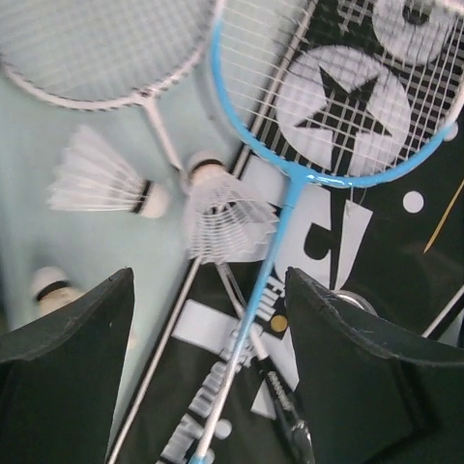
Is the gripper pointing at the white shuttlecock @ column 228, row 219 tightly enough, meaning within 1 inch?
No
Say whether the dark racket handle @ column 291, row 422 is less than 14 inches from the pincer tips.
Yes
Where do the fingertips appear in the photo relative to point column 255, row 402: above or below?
The fingertips appear above point column 255, row 402 in the photo.
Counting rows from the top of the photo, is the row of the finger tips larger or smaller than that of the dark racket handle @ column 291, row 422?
The row number is smaller for the finger tips.
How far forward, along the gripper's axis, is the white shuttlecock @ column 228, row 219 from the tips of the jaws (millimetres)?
About 102 millimetres along the axis.
